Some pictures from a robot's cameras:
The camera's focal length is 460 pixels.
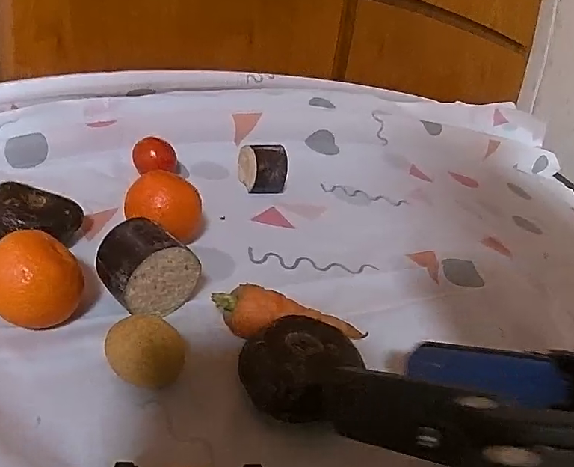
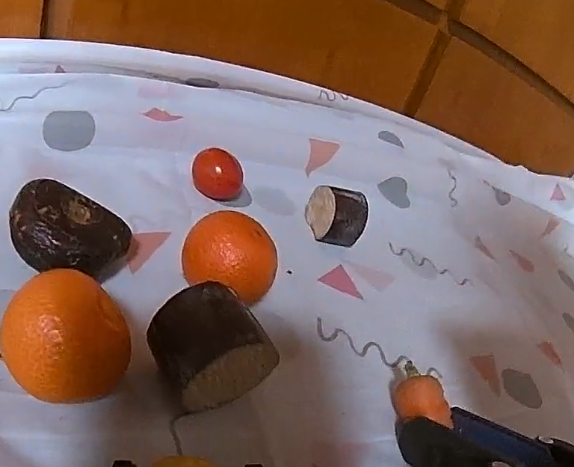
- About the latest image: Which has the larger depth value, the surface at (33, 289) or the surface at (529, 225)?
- It would be the surface at (529, 225).
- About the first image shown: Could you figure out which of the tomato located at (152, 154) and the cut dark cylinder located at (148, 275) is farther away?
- The tomato, by depth.
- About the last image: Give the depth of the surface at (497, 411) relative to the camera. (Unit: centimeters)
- Close to 20.4 cm.
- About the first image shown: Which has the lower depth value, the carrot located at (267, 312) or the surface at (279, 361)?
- That would be the surface at (279, 361).
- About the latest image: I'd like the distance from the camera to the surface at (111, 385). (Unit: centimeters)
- That's 12.2 cm.
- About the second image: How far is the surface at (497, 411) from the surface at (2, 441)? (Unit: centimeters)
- The distance is about 21.7 cm.
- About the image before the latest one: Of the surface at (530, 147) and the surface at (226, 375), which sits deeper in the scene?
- The surface at (530, 147), it's more distant.
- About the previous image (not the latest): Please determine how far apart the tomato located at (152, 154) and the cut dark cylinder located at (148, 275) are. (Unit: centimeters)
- roughly 14.7 cm
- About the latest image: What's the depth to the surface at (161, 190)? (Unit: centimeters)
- Its depth is about 24.7 cm.
